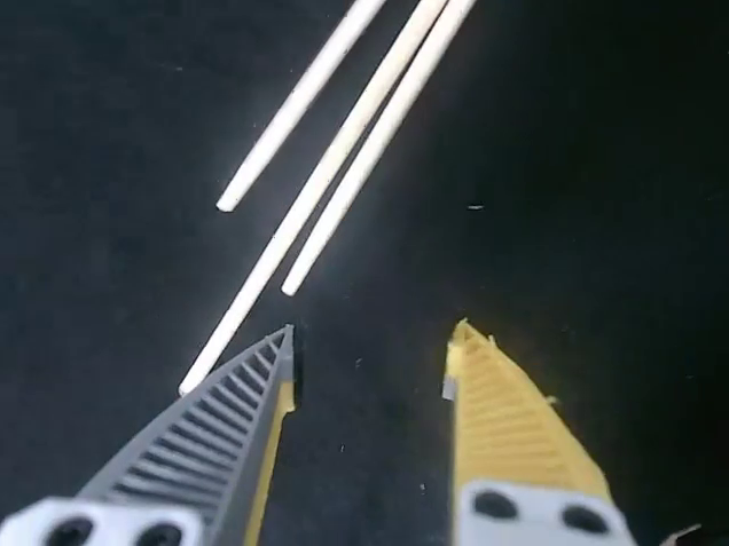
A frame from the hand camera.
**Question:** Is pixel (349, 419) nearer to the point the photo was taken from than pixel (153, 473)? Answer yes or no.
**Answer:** No.

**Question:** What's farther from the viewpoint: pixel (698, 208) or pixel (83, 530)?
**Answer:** Pixel (698, 208).

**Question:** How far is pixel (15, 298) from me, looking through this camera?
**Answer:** About 19.6 cm.

